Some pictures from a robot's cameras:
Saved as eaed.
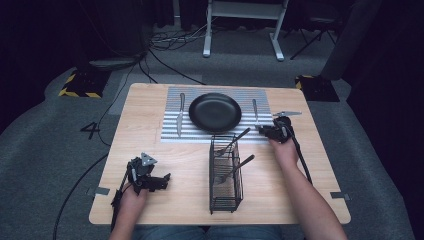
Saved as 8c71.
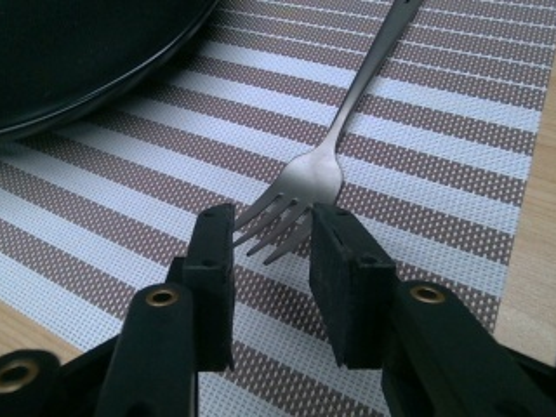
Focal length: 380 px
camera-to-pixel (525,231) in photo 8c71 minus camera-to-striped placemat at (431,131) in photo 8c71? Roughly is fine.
-2cm.
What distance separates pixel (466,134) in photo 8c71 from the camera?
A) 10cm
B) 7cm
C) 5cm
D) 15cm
D
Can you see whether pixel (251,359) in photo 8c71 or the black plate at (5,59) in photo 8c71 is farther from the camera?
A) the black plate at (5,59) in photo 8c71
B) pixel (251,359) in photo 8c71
A
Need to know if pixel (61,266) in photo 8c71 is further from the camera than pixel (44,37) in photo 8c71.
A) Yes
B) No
B
